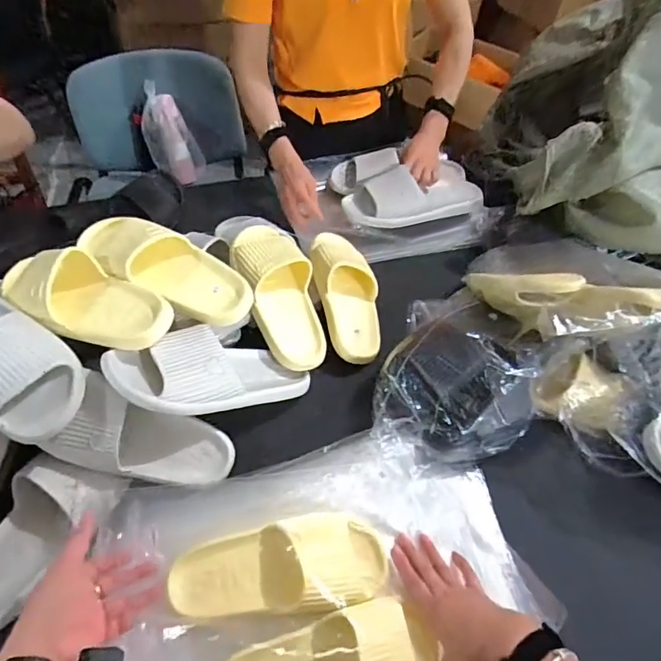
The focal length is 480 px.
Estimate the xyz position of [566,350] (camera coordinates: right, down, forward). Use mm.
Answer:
(339, 29, 694)

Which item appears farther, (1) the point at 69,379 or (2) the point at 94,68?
(2) the point at 94,68

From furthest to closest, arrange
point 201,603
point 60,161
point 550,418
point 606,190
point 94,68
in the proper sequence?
1. point 60,161
2. point 94,68
3. point 606,190
4. point 550,418
5. point 201,603

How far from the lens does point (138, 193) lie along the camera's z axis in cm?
89.9

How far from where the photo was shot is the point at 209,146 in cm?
153.8

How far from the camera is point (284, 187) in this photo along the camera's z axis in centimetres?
89.0

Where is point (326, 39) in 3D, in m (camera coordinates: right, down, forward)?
(-0.008, -0.534, 0.888)

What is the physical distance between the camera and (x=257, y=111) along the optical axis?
89.5cm

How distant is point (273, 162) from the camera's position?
886mm

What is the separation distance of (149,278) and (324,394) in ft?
0.985

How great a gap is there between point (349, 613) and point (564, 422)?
41.2cm

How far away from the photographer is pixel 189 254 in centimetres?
68.7

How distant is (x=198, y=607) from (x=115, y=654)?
120mm

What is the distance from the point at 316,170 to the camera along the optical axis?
1.101 m

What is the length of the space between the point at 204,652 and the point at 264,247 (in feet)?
1.754

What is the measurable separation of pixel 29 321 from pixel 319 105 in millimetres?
691

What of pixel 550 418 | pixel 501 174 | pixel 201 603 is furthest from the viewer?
pixel 501 174

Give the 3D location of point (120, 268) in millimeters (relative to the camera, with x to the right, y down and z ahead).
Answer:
(-285, -84, 656)

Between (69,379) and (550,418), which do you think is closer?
(69,379)

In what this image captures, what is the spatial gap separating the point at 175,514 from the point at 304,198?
1.879ft

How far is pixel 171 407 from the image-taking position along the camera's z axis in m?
0.577

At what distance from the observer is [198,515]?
1.991 feet

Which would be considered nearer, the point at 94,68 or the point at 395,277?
the point at 395,277
